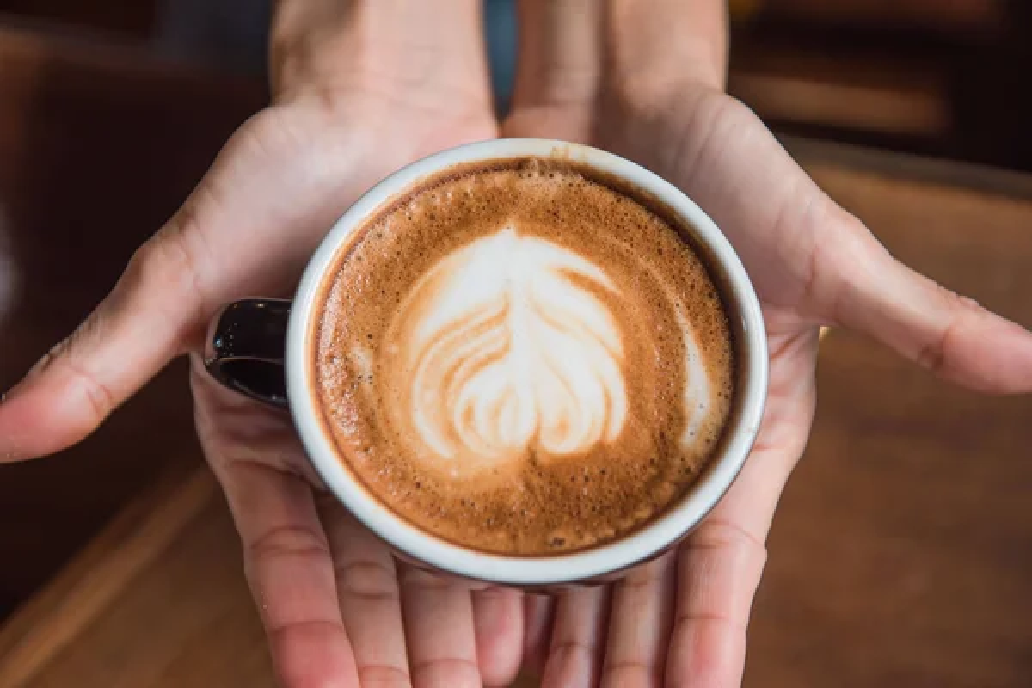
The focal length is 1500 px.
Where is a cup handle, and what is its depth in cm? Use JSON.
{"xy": [250, 350], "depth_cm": 31.2}
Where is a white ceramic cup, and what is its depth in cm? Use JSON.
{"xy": [294, 320], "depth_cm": 30.8}
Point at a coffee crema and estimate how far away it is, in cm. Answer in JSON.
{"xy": [522, 358], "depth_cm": 31.1}
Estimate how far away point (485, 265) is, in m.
0.318
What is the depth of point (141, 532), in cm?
37.4
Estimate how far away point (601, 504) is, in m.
0.298
